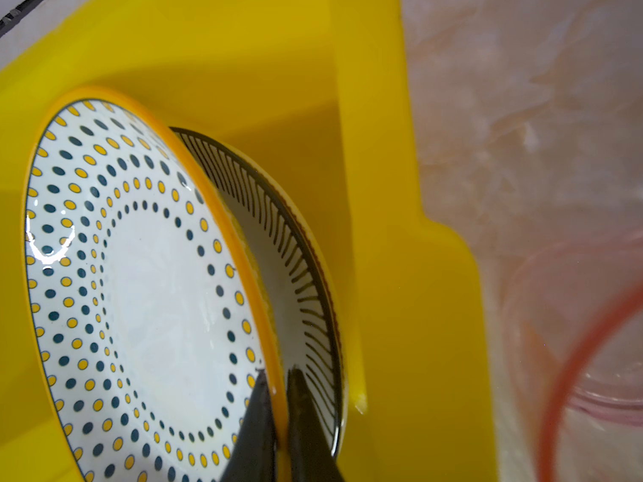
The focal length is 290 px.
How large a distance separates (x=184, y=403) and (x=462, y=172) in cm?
17.6

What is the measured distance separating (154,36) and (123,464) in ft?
0.690

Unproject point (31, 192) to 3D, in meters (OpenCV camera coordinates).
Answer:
(-0.169, -0.026, 0.142)

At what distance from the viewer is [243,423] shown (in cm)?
7.2

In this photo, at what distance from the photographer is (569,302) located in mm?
130

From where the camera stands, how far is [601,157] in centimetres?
12.4

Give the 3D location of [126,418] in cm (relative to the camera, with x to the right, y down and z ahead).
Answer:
(-12.2, 10.4, 16.9)

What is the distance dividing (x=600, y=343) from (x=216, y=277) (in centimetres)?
15.3

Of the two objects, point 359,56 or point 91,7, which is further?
point 91,7

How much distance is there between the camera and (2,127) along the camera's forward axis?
0.140m

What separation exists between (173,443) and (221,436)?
4.4cm

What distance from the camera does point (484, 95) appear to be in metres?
0.133

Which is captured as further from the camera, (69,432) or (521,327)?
(69,432)

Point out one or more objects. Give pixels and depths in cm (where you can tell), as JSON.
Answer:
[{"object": "black-lined plate", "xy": [293, 267]}, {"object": "pink tumbler", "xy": [612, 355], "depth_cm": 12.8}, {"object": "dotted plate", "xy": [148, 290], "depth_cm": 15.1}]

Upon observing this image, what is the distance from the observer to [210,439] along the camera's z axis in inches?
5.57

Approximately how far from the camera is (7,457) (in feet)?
0.705

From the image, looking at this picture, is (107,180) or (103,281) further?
(103,281)

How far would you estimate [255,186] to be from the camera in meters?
0.102
